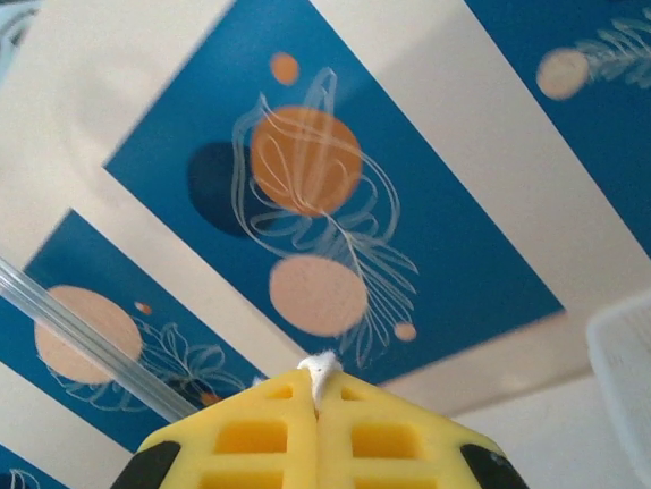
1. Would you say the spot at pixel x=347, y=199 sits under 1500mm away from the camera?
Yes.
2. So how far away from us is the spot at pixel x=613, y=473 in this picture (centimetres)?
58.4cm.
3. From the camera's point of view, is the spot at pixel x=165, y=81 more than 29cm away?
Yes.
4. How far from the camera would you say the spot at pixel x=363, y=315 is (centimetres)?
74.9cm.
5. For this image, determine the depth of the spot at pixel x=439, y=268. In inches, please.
26.1in.
